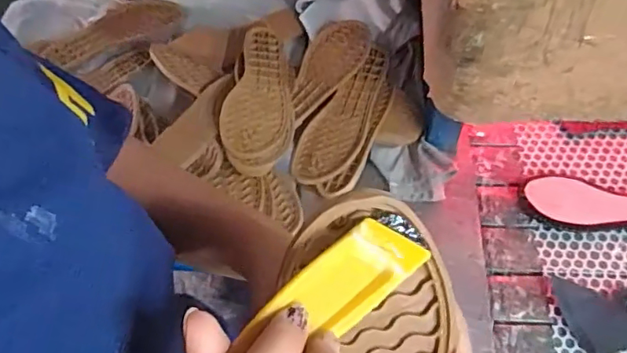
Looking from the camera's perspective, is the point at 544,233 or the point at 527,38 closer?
the point at 527,38

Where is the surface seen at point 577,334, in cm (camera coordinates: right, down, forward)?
(31.9, 19.2, 64.5)

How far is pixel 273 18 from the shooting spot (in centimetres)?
88.6

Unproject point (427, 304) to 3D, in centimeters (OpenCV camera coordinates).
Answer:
(5.7, 6.5, 26.8)

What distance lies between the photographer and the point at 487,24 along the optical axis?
0.533 meters

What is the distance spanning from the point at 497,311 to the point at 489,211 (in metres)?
0.143

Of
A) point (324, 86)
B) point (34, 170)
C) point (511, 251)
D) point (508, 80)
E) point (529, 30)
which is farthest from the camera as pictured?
point (324, 86)

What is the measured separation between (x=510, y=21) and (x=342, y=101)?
0.955 ft

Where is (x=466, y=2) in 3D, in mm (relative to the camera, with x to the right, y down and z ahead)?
(146, -166, 526)

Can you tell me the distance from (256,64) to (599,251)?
0.527m

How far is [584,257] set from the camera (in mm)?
693

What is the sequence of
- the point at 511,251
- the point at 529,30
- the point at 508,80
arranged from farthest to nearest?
1. the point at 511,251
2. the point at 508,80
3. the point at 529,30

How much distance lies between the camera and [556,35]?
0.544 metres

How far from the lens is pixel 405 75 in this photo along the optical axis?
0.815m

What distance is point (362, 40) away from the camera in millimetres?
806

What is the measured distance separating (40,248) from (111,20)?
2.594 ft

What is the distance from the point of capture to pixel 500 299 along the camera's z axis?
676 mm

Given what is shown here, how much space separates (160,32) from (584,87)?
630 mm

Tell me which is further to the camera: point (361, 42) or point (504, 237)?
point (361, 42)

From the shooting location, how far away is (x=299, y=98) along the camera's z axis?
0.784 metres

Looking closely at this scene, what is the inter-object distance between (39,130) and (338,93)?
0.575 metres

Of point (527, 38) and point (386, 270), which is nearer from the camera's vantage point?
point (386, 270)

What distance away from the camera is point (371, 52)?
2.605 ft
